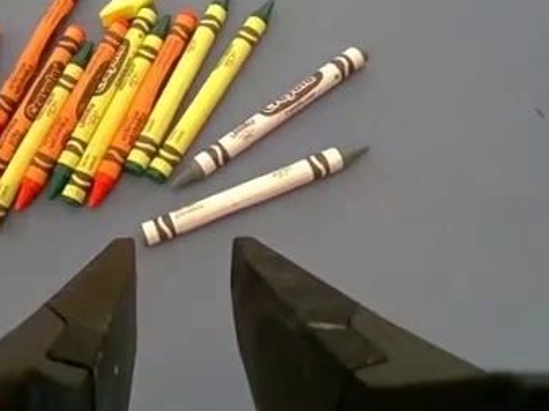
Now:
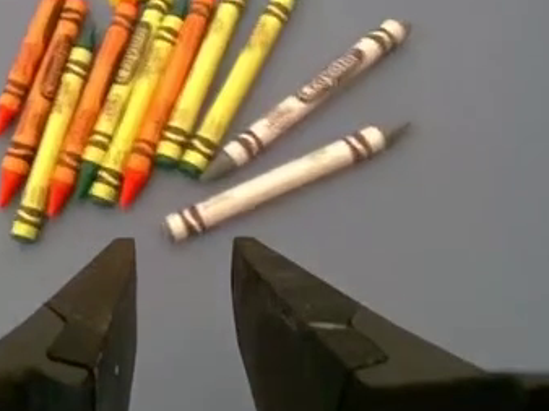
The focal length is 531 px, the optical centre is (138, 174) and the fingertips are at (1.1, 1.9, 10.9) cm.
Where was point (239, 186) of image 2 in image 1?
[210, 197]
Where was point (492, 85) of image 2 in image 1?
[442, 112]
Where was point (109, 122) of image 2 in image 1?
[85, 130]
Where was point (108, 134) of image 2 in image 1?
[83, 140]
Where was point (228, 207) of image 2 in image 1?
[198, 216]
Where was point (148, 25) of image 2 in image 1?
[128, 42]
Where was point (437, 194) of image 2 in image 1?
[389, 211]
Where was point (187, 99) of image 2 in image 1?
[159, 112]
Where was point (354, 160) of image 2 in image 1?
[315, 178]
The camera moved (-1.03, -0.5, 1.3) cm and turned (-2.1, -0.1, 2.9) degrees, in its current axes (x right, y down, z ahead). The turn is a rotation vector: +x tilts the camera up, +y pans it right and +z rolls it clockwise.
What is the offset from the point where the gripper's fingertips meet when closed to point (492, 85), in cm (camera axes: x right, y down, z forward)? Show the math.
Match in image 1: (442, 112)
Lens distortion: small
Corrected for the turn = (442, 112) rotated by (2.1, 0.1, -2.9) degrees = (441, 77)
Disparity in x = 441 − 492 = -51 px
Pixels from centre = 441 − 138 = 303 px
Depth = (focal length × move right − pixels from centre × move ahead) ÷ disparity = (531 × (-1.03) − 303 × 1.3) ÷ (-51) = (-546.93 − 393.9) ÷ (-51) = -940.83 ÷ (-51) = 18.4 cm
Right of the camera ≈ 12.4 cm
Down from the camera ≈ -3.1 cm
Offset = (right, down, depth) − fingertips = (12.4, -3.1, 18.4) − (1.1, 1.9, 10.9) = (11.3, -5.0, 7.5) cm
Would the fingertips close on that exact spot? no
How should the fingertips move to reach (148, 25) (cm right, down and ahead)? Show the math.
Match in image 1: (128, 42)
Lens distortion: small
Corrected for the turn = (128, 42) rotated by (2.1, 0.1, -2.9) degrees = (122, 22)
Disparity in x = 122 − 148 = -26 px
Pixels from centre = 122 − 138 = -16 px
Depth = (focal length × move right − pixels from centre × move ahead) ÷ disparity = (531 × (-1.03) − (-16) × 1.3) ÷ (-26) = (-546.93 − (-20.8)) ÷ (-26) = -526.13 ÷ (-26) = 20.2 cm
Right of the camera = (x − centre x) × depth ÷ focal length = (148 − 138) × 20.2 ÷ 531 = 0.4 cm
Down from the camera = (y − centre y) × depth ÷ focal length = (25 − 174) × 20.2 ÷ 531 = -5.7 cm
Offset = (right, down, depth) − fingertips = (0.4, -5.7, 20.2) − (1.1, 1.9, 10.9) = (-0.7, -7.6, 9.3) cm
Would the fingertips close on that exact spot? no
